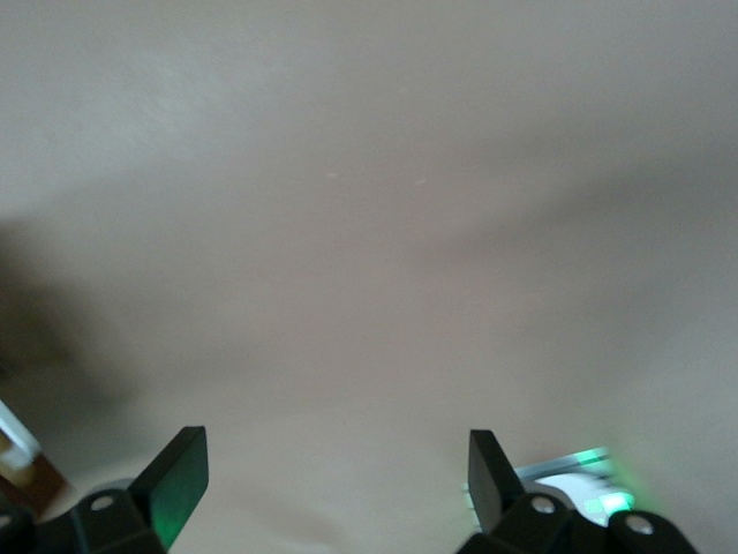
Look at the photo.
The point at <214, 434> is 0.0 centimetres above the table.
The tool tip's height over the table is 35.6 centimetres.
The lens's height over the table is 48.5 centimetres.
